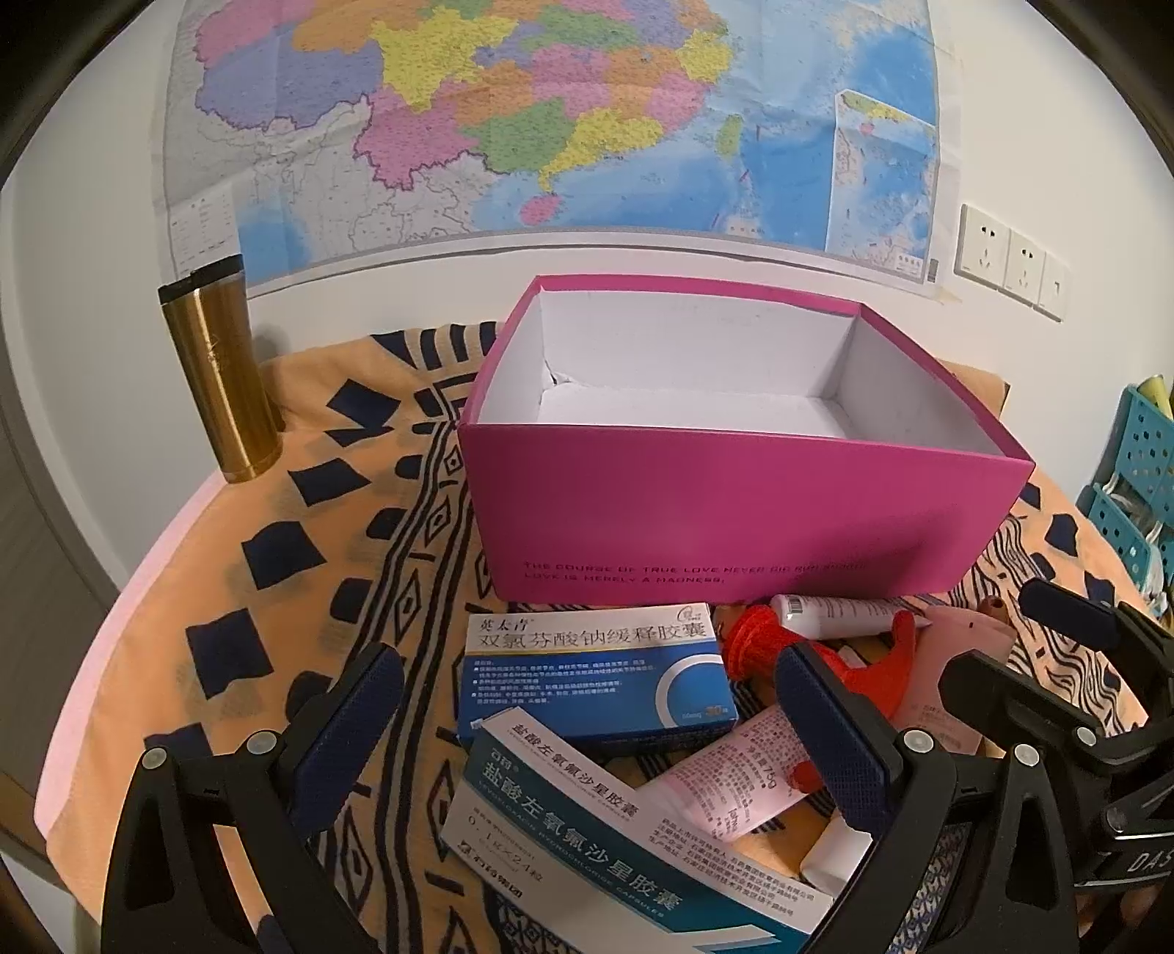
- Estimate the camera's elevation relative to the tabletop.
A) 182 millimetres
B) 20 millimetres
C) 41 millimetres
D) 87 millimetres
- A
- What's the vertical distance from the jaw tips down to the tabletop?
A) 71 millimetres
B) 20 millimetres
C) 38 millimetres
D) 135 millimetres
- A
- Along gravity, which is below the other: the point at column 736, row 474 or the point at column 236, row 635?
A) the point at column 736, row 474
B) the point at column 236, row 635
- B
